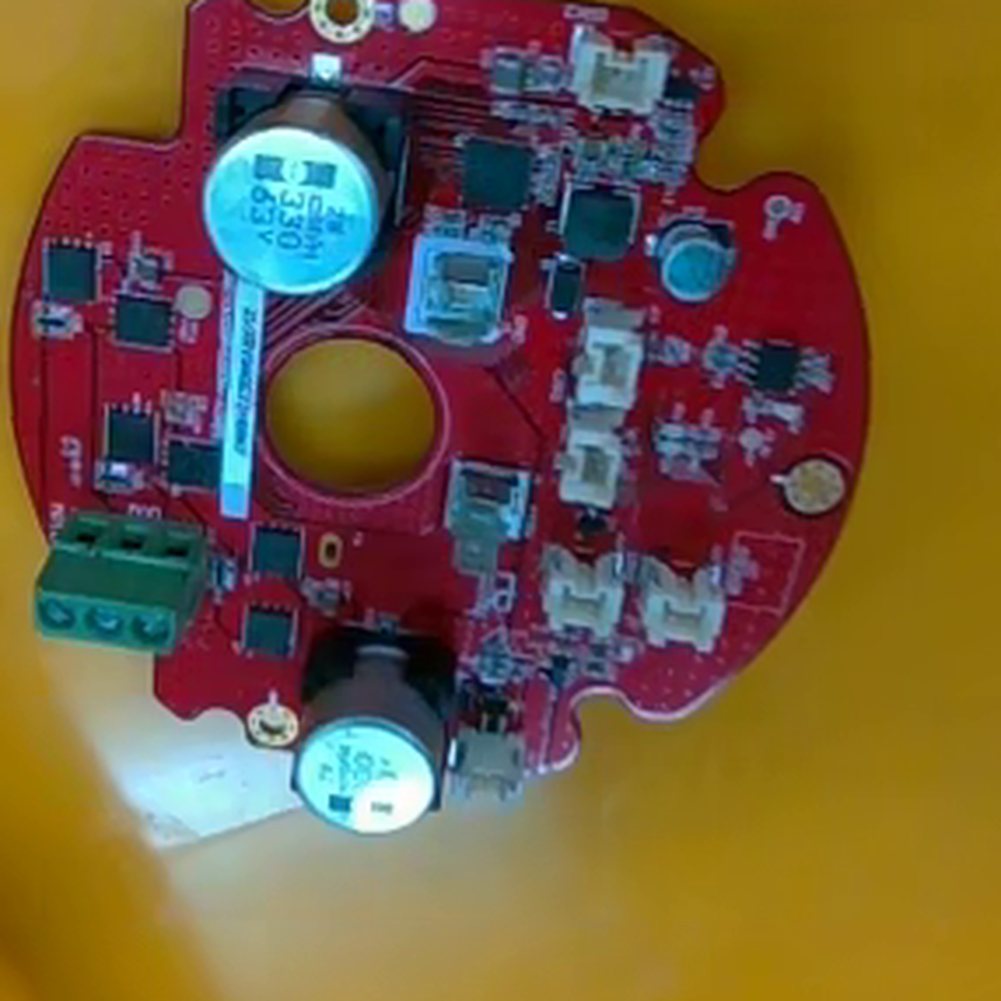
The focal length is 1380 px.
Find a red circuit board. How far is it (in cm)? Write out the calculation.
Location: (715, 428)
Opposite edges: (17, 296), (863, 440)
Apparent size = sqrt((863 - 17)^2 + (440 - 296)^2) = 858 px
Actual size: about 9.0 cm
Depth = focal length * actual size / apparent size = 1380 * 9.0 / 858 = 14.5 cm
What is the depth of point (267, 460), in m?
0.15
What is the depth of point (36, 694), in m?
0.17
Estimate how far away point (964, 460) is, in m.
0.17
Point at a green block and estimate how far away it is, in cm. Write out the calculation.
Location: (120, 586)
Opposite edges: (47, 566), (198, 594)
Apparent size = sqrt((198 - 47)^2 + (594 - 566)^2) = 154 px
Actual size: about 1.6 cm
Depth = focal length * actual size / apparent size = 1380 * 1.6 / 154 = 14.3 cm
